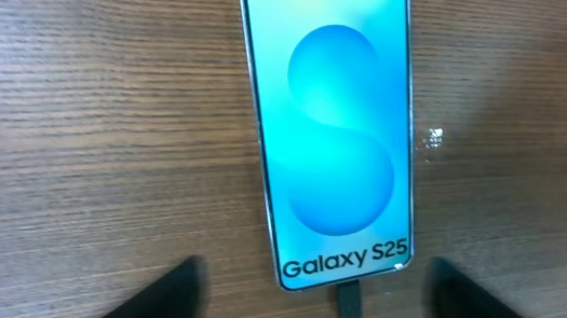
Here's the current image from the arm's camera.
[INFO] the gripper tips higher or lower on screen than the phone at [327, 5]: lower
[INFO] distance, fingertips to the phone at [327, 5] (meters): 0.104
